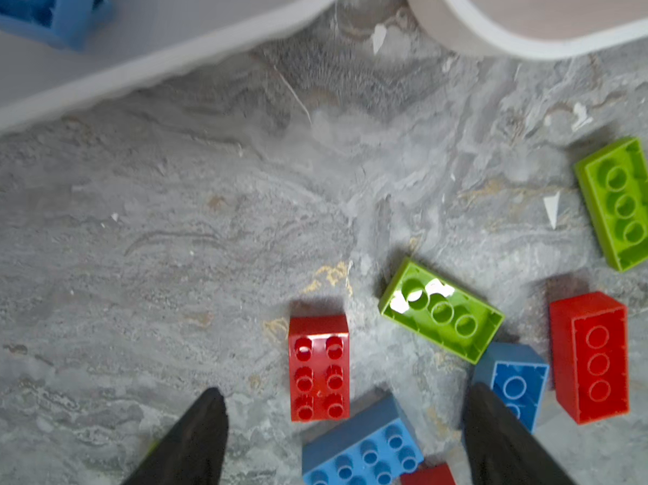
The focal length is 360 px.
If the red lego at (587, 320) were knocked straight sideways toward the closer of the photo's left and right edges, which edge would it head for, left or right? right
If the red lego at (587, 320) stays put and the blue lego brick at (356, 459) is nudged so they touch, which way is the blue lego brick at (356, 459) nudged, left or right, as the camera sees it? right
